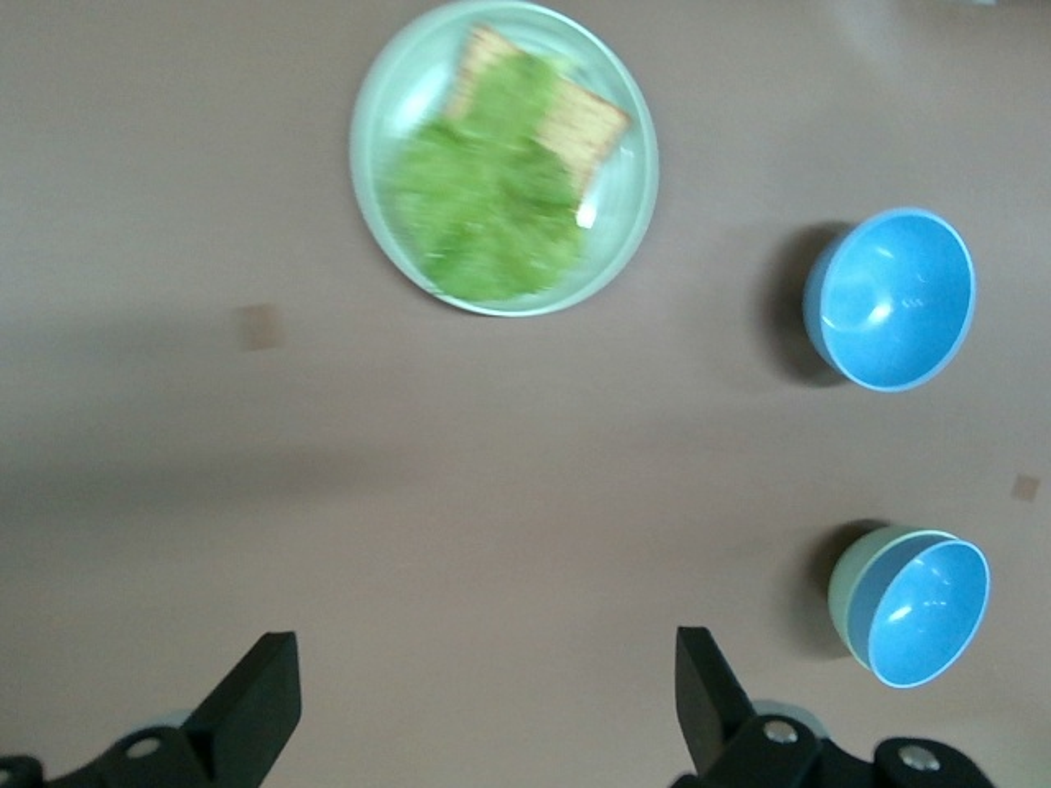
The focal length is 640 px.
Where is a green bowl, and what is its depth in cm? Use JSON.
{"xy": [411, 77], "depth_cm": 40.8}
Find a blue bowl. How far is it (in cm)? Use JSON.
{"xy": [889, 296], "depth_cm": 51.4}
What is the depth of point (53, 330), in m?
0.40
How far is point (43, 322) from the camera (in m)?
0.40
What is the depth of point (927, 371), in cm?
48.7
